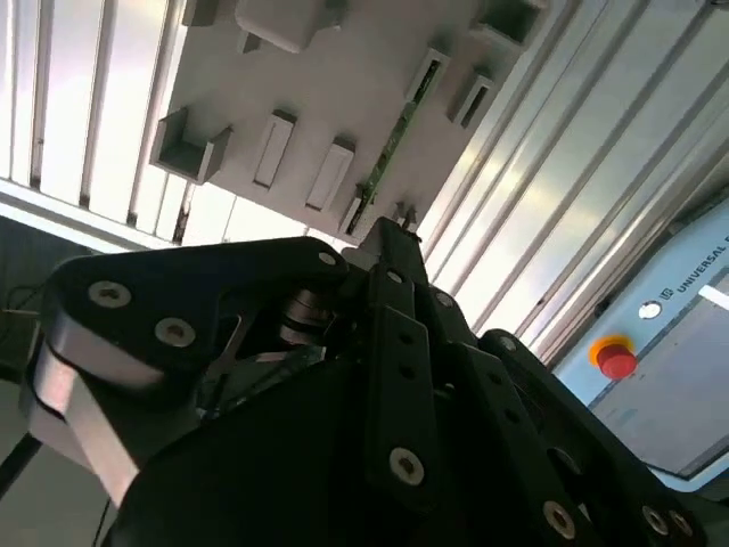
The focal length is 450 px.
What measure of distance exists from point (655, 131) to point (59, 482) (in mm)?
1871

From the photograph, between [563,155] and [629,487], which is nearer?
[629,487]

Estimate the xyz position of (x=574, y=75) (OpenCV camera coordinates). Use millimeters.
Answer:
(146, -134, 309)

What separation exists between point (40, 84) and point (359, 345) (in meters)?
0.361

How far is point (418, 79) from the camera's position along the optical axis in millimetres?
287

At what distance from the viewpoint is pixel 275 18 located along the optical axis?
0.562 ft

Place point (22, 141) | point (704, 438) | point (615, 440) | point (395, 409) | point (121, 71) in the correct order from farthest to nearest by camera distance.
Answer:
point (704, 438)
point (22, 141)
point (121, 71)
point (615, 440)
point (395, 409)

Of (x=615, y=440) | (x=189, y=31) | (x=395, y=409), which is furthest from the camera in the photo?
(x=189, y=31)

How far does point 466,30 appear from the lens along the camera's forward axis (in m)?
0.291

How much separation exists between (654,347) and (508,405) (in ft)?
1.230

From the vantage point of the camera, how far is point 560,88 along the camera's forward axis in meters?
0.313

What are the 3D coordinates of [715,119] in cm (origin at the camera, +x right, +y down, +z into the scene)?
(25.3, -10.8, 31.9)

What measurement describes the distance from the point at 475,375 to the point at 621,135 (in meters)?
0.310

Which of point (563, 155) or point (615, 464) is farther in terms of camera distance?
point (563, 155)

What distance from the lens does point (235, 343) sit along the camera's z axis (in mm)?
101

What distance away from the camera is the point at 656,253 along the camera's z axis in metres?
0.350

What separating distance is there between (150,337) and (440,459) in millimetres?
50

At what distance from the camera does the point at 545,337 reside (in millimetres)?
427

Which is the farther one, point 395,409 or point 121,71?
point 121,71

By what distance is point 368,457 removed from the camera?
64mm

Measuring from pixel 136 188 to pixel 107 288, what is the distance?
12.97 inches

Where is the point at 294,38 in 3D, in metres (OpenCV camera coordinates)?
(-0.027, -0.091, 0.175)

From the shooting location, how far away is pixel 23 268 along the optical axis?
4.403 feet
